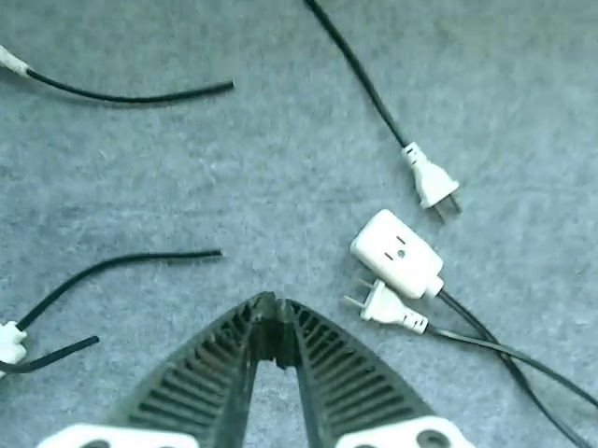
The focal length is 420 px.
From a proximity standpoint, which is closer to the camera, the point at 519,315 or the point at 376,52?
the point at 519,315

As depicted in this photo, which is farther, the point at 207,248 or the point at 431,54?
the point at 431,54

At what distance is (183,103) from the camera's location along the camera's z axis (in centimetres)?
27.3

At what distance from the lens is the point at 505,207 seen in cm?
27.4

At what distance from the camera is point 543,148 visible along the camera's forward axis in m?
0.281

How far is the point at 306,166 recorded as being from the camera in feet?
0.887

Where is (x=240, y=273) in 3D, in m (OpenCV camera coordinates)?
(-0.042, 0.030, 0.257)

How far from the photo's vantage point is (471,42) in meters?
0.289

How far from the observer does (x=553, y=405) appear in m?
0.256

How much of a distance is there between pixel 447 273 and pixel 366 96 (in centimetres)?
12.7

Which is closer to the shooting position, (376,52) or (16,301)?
(16,301)

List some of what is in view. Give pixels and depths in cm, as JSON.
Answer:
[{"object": "white outlet socket", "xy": [398, 254], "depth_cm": 24.6}]

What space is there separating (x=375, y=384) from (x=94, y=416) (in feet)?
0.715

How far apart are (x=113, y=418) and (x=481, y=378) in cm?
23.6

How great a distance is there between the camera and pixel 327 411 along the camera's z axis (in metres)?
0.084

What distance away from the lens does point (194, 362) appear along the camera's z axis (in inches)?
3.54

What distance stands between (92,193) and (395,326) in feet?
0.669

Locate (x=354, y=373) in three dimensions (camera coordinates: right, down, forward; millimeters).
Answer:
(10, 33, 94)
